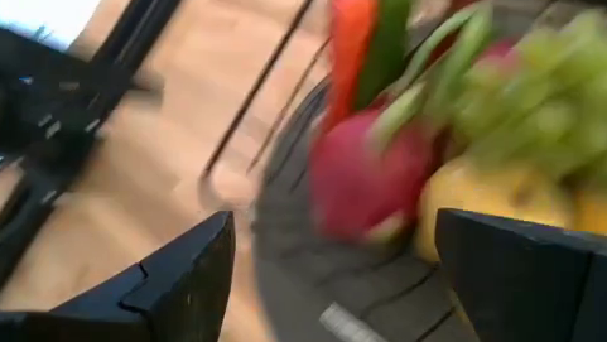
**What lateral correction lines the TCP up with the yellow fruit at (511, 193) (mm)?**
From here, 102 millimeters right.

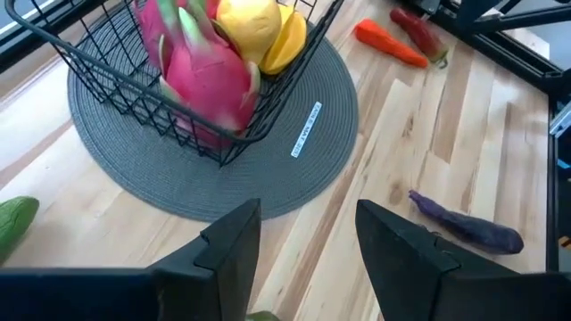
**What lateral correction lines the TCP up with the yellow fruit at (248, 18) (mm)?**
From here, 52 millimeters left.

